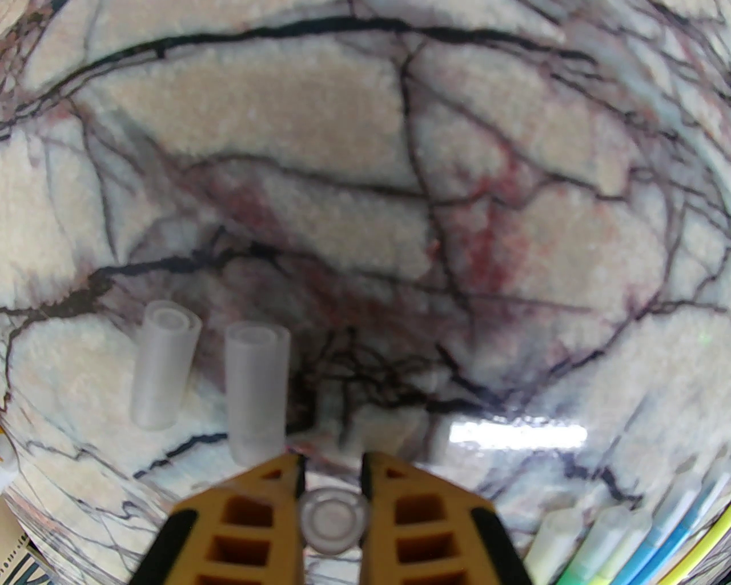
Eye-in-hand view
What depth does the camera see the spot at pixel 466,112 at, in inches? 2.8 in
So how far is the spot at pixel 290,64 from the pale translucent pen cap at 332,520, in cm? 9.7 cm
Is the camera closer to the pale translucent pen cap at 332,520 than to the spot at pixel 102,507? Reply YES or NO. YES
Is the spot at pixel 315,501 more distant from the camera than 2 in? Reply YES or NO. YES
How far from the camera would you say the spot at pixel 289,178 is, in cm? 8.2 cm
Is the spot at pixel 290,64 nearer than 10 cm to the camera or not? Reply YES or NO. YES
